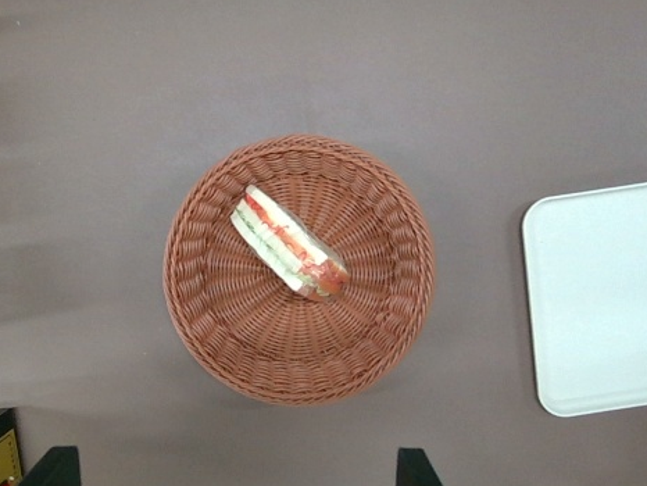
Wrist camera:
The camera is separated from the tray at (x=626, y=290) by 65.9 centimetres.
In this image, the depth of the basket at (x=211, y=332) is roughly 60.4 centimetres.
The distance from the camera to the surface at (x=486, y=290) comes out to 65.1 centimetres.
The camera sees the surface at (x=164, y=235) at a depth of 62.4 centimetres.
distance from the basket at (x=211, y=332) to the tray at (x=626, y=290) is roughly 49.0 centimetres
The z-distance from the camera to the surface at (x=371, y=350) is 61.0 centimetres.
